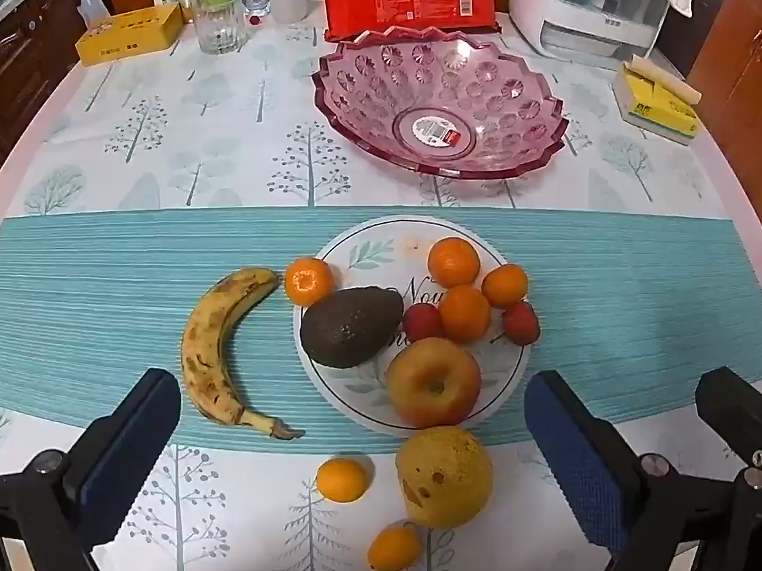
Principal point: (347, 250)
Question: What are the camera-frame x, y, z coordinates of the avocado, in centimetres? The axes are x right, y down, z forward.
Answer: (0.0, 5.0, 29.0)

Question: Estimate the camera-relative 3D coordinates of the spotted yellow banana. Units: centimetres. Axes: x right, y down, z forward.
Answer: (-10.2, 9.3, 28.6)

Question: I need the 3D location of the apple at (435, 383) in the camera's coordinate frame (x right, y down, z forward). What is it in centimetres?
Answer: (5.9, 8.5, 26.7)

